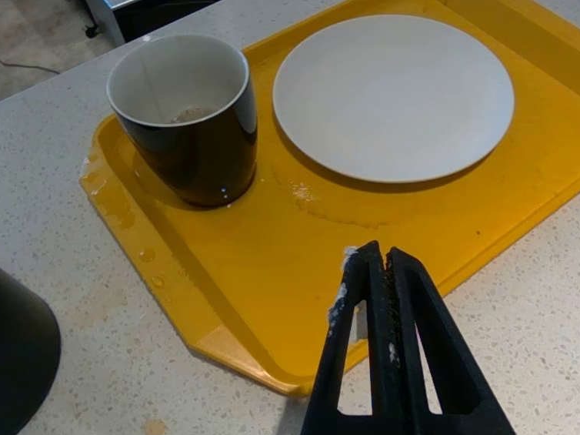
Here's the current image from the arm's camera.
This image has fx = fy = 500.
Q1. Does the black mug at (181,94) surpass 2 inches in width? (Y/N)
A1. Y

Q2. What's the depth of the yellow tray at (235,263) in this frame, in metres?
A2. about 0.365 metres

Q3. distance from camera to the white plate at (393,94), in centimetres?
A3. about 43.6 centimetres

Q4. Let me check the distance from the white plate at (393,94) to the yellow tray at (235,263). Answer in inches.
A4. about 8.1 inches

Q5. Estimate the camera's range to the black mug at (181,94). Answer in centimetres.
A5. about 36.3 centimetres

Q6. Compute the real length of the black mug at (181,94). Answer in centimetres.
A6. about 11.6 centimetres

